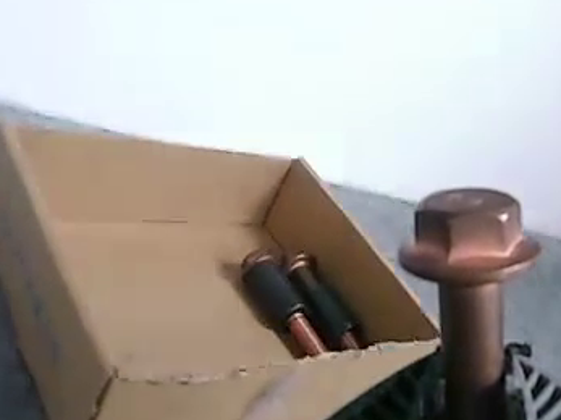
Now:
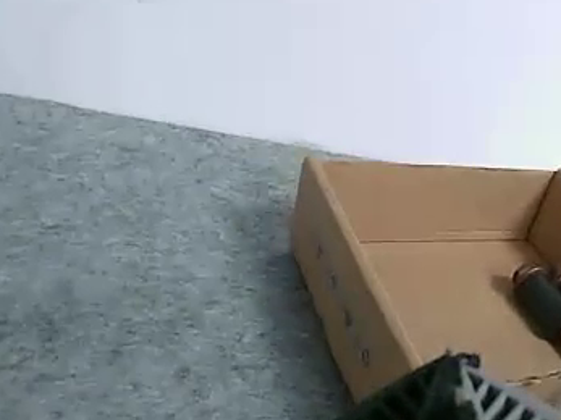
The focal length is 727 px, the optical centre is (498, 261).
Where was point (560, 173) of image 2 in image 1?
[299, 161]
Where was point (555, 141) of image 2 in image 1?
[302, 126]
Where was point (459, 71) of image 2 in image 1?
[198, 44]
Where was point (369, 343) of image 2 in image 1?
[57, 333]
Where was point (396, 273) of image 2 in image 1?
[107, 255]
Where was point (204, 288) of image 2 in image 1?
out of view
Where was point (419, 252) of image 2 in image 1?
[137, 233]
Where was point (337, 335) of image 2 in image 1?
[23, 322]
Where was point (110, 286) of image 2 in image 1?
out of view
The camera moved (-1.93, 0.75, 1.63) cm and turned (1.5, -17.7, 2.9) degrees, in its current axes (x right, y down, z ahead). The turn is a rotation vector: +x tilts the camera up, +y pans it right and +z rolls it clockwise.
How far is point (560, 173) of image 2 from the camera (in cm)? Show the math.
In image 1: (299, 161)
Lens distortion: small
Without the rotation = (299, 161) rotated by (-1.5, 17.7, -2.9) degrees = (524, 188)
Parallax in x = 524 - 560 = -36 px
Pixels from centre = 524 - 498 = 26 px
Depth = (focal length × move right - pixels from centre × move ahead) / parallax = (727 × (-1.93) - 26 × 1.63) / (-36) = (-1403.11 - 42.38) / (-36) = -1445.49 / (-36) = 40.2 cm
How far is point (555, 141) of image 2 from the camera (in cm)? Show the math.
In image 1: (302, 126)
Lens distortion: small
Without the rotation = (302, 126) rotated by (-1.5, 17.7, -2.9) degrees = (526, 154)
Parallax in x = 526 - 555 = -29 px
Pixels from centre = 526 - 498 = 28 px
Depth = (focal length × move right - pixels from centre × move ahead) / parallax = (727 × (-1.93) - 28 × 1.63) / (-29) = (-1403.11 - 45.64) / (-29) = -1448.75 / (-29) = 50.0 cm
